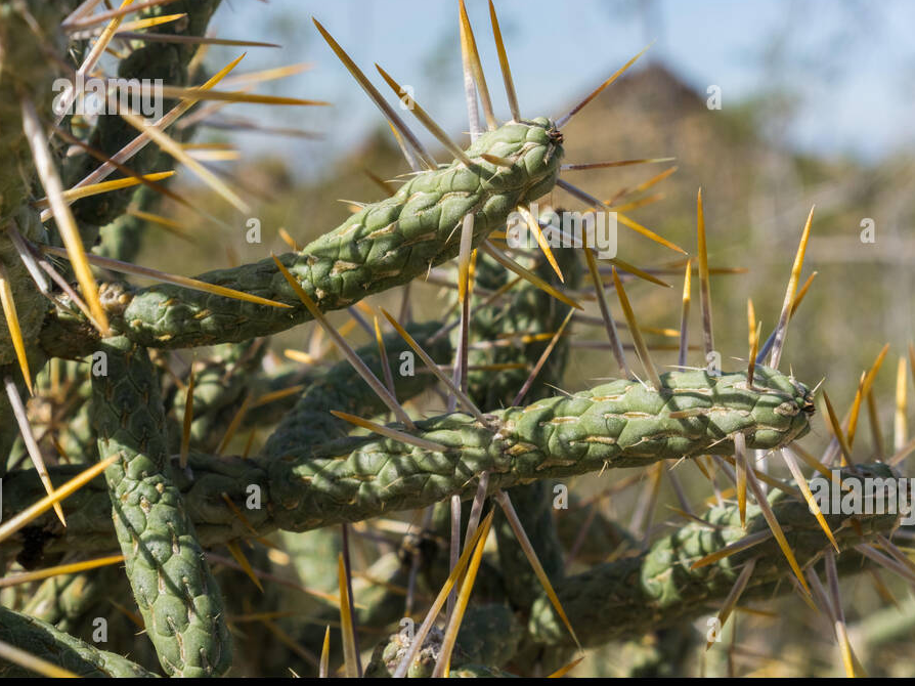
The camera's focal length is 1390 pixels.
| distance from camera to the green cactus segment @ 469,455 | 22 centimetres |
| longest extent of the green cactus segment @ 469,455 | 13 centimetres |
